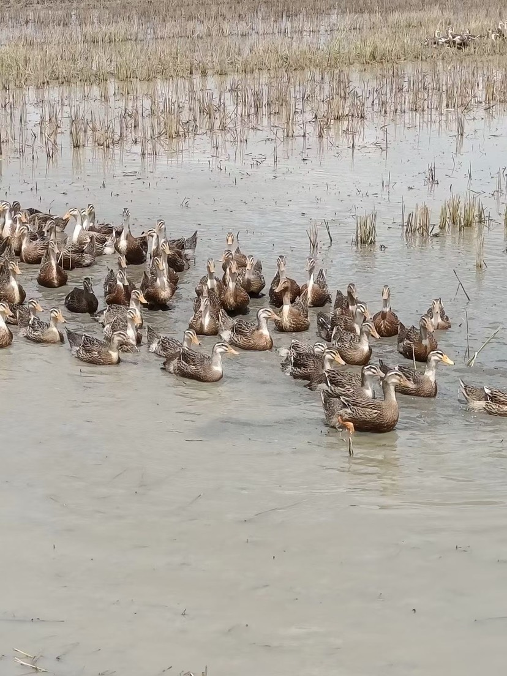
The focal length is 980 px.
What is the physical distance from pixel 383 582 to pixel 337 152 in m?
11.9

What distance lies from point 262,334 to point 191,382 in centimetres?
111

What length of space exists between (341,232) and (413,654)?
8356 millimetres

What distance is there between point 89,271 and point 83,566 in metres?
6.81

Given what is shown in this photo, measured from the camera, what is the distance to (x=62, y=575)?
510cm

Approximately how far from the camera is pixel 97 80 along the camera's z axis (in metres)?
21.4

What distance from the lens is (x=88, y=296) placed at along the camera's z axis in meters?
10.1

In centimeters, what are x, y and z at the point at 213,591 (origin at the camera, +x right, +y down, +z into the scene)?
(-20, 129, 500)

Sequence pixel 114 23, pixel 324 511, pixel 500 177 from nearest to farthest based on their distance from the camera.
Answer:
1. pixel 324 511
2. pixel 500 177
3. pixel 114 23

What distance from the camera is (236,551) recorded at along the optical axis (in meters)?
5.39

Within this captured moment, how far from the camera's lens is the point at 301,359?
8.38 metres

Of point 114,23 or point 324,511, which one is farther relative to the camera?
point 114,23

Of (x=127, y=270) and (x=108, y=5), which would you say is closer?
(x=127, y=270)

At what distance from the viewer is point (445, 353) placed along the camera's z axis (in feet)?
28.9

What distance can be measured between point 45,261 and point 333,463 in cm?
556

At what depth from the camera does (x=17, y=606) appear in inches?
190

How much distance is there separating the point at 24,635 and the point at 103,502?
4.73 feet

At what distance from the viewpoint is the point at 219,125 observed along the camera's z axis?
57.6ft

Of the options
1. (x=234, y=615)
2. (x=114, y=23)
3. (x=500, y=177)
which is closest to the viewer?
(x=234, y=615)

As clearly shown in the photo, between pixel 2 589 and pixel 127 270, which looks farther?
pixel 127 270

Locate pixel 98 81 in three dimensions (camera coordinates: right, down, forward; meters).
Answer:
(-3.39, -5.61, 21.39)

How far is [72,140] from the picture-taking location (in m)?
16.5

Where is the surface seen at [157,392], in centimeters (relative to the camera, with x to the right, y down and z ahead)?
(-79, 45, 803)
